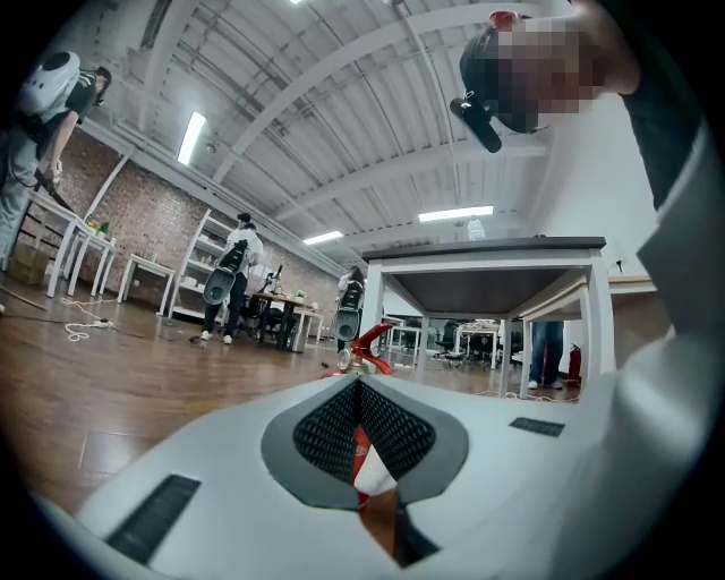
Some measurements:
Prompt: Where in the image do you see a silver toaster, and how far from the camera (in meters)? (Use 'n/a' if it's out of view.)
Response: n/a

Prompt: need distance point column 253, row 215 to the extinguisher at column 365, row 355
Give it in meters. (Use 'n/a' if it's out of view.)
Response: 4.58 meters.

Prompt: How far from the camera would you say point column 500, row 220 is in meters?
Response: 2.77 meters.

